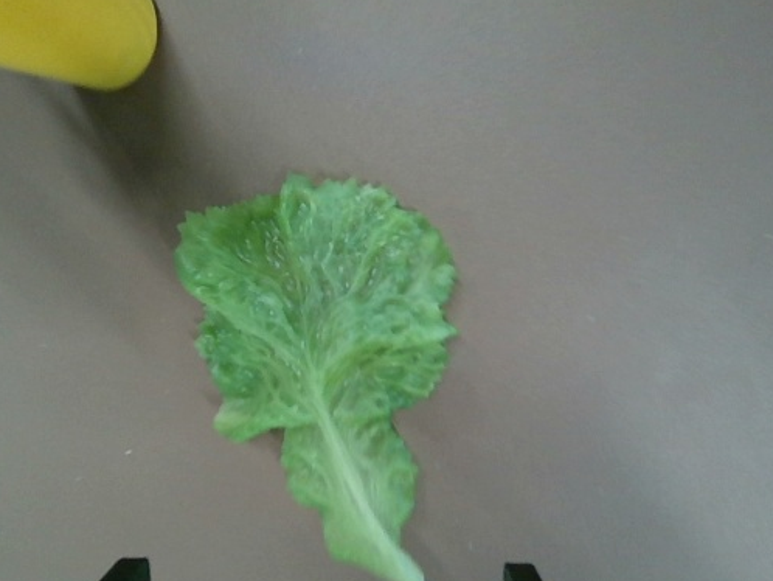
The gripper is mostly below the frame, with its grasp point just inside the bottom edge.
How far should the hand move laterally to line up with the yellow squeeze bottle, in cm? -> 8.4 to the left
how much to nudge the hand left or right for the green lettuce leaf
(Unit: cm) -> 0.8 to the left
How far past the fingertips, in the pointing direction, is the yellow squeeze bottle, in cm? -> 5.5
